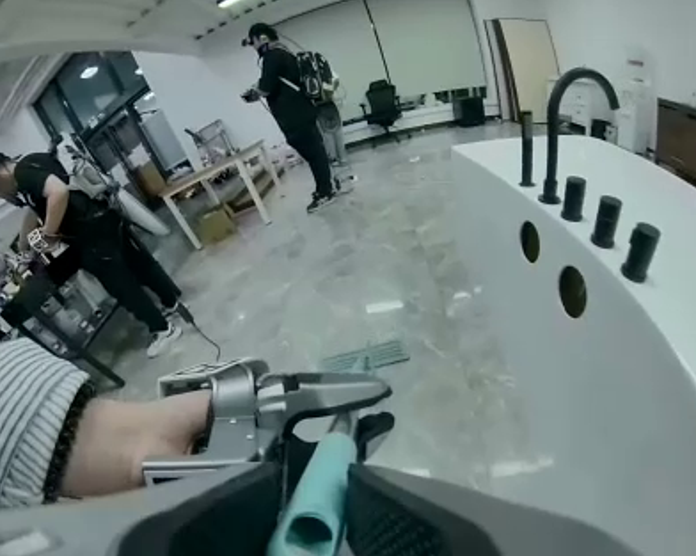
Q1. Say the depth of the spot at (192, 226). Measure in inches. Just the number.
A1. 122.0

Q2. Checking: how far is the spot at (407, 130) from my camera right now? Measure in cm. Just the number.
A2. 486.5

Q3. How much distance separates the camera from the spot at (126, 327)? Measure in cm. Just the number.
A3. 188.0

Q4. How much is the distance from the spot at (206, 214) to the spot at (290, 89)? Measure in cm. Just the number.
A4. 161.6

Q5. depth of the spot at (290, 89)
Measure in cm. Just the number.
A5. 213.0

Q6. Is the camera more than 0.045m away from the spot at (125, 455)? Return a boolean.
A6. true

